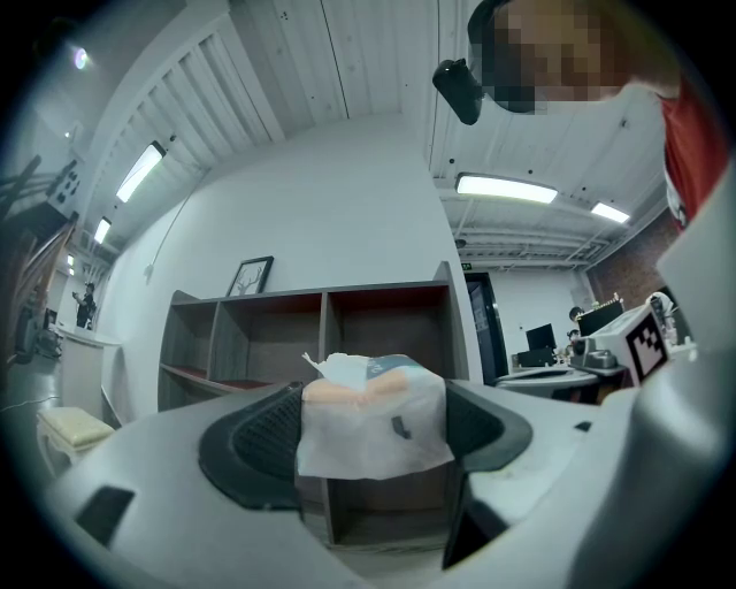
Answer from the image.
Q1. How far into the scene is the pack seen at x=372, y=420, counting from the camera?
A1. 0.07 metres

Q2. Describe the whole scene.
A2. A gripper with dark pads holds a pale, translucent package with something orange-pink inside, in front of a grey wooden shelving unit. The room has white walls and a white ceiling with bright lights, with desks and monitors on the right and a cream-topped stool on the left. Part of a person with a blurred face and a red top is visible at the upper right.

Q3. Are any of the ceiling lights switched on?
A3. Yes, several ceiling lights are glowing.

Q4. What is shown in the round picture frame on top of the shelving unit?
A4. The frame is rectangular rather than round, and it shows what looks like a deer's head with antlers.

